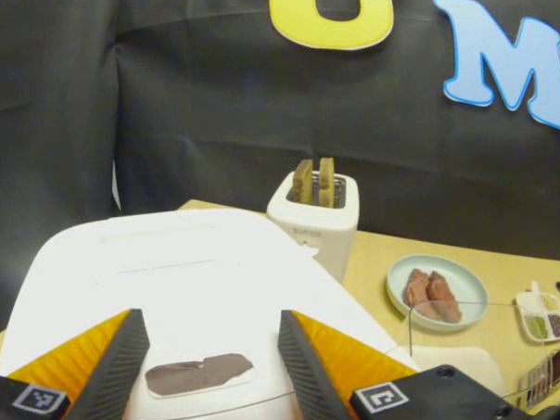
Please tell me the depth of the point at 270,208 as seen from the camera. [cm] ~44.2 centimetres
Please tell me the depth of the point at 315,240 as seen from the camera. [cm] ~43.2 centimetres
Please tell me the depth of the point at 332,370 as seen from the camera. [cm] ~10.0 centimetres
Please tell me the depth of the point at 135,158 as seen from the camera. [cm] ~86.3 centimetres
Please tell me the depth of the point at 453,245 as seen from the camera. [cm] ~70.7 centimetres
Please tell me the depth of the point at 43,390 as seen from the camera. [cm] ~5.3 centimetres
